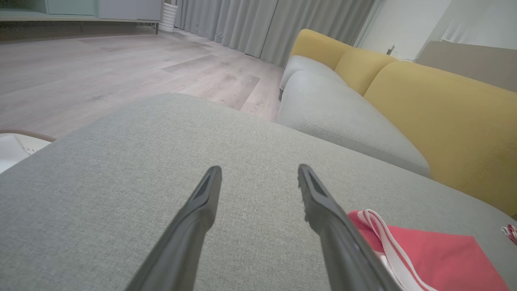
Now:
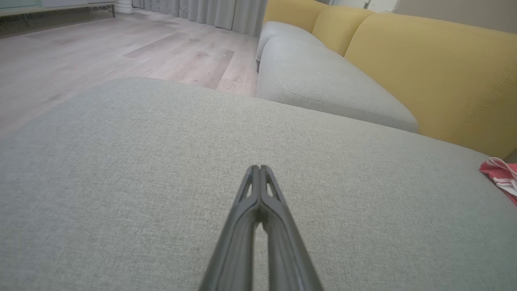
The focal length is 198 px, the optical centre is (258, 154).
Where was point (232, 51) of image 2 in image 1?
[258, 78]
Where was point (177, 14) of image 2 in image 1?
[212, 38]
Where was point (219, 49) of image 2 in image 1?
[247, 75]
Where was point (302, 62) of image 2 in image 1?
[324, 98]
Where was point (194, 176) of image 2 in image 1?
[235, 184]
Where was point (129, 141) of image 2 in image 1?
[184, 148]
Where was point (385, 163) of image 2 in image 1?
[394, 199]
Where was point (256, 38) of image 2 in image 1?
[281, 68]
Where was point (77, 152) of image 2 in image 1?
[144, 150]
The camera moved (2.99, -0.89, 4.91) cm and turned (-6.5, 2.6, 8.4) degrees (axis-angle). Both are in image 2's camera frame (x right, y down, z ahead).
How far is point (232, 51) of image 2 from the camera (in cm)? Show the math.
Same point in image 1: (258, 78)
Lens distortion: small
Without the rotation = (258, 78) rotated by (6.5, -2.6, -8.4) degrees = (235, 52)
Shift in x = 235 - 232 = 3 px, too small to triangulate
Estimated depth: about 218.1 cm
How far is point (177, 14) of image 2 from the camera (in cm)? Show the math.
Same point in image 1: (212, 38)
Lens distortion: small
Without the rotation = (212, 38) rotated by (6.5, -2.6, -8.4) degrees = (179, 13)
Shift in x = 179 - 177 = 2 px, too small to triangulate
Estimated depth: about 318.4 cm
